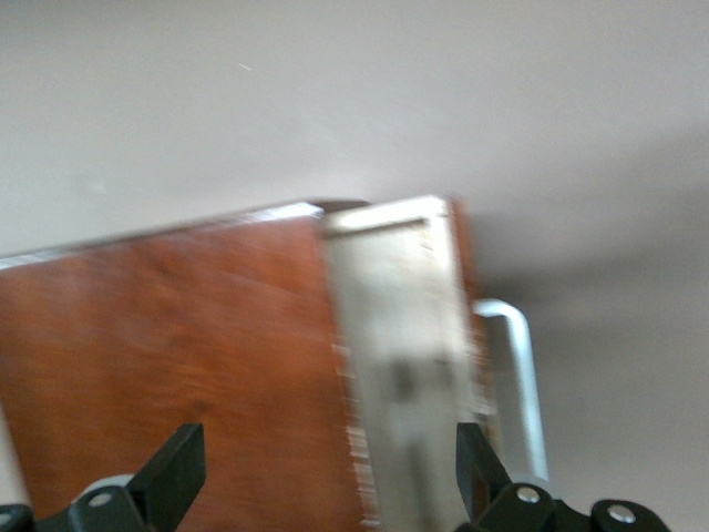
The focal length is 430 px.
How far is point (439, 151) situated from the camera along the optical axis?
43.1cm

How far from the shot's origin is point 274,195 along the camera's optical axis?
0.466 meters

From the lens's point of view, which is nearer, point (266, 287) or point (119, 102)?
point (266, 287)

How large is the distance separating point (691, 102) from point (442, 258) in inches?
12.21

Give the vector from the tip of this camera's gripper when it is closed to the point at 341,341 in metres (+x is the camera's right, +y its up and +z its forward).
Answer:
(0.001, 0.019, 0.095)

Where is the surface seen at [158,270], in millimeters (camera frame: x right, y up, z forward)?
(-125, 0, 269)

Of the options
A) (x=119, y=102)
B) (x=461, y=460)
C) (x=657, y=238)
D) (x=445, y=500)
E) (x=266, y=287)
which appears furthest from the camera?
(x=119, y=102)

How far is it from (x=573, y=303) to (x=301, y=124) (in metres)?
0.334

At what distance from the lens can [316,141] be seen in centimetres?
44.9

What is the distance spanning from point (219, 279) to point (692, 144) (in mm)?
433

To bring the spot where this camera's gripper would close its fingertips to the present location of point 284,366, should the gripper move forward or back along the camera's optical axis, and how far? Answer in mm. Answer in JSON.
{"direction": "forward", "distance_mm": 101}

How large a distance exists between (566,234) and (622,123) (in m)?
0.113

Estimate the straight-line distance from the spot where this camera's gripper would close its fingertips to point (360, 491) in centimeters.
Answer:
13.3

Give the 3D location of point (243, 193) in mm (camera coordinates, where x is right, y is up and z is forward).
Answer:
(-126, 85, 470)

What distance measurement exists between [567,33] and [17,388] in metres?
0.540

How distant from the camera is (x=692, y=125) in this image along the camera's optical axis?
15.42 inches

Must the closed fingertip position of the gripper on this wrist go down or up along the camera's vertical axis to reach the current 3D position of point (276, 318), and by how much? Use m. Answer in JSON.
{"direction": "up", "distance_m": 0.033}

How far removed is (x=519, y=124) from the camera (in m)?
0.415

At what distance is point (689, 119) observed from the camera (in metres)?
0.391

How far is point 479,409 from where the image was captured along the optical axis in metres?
0.288

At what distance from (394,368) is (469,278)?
86 mm

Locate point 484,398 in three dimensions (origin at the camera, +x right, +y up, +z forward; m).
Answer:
(0.086, -0.086, 0.289)

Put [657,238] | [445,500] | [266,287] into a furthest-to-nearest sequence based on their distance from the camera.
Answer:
[657,238], [445,500], [266,287]

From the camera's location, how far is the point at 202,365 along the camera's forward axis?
10.80 inches

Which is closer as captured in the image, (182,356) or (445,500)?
(182,356)

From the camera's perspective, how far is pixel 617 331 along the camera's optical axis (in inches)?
16.98

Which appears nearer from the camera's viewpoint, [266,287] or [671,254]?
[266,287]
